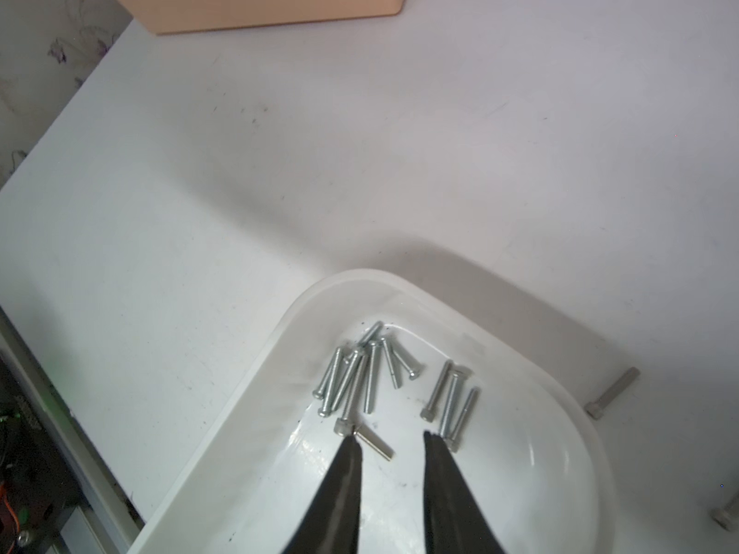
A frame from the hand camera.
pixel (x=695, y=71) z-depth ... 202 millimeters.
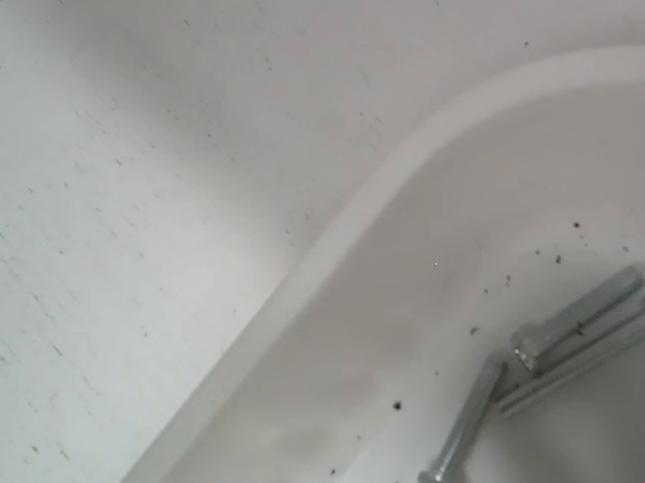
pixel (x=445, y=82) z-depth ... 160 millimeters.
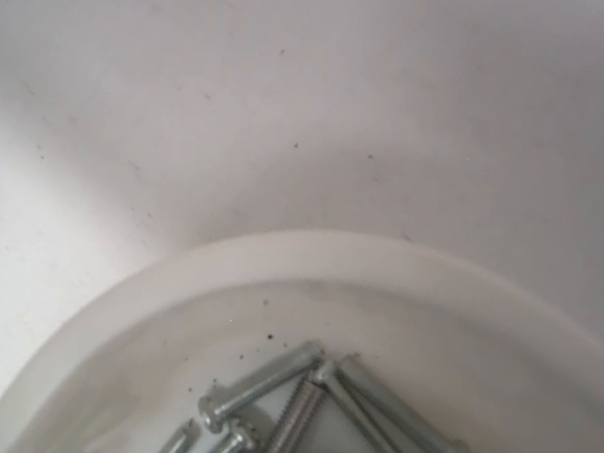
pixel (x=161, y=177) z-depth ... 122 millimeters.
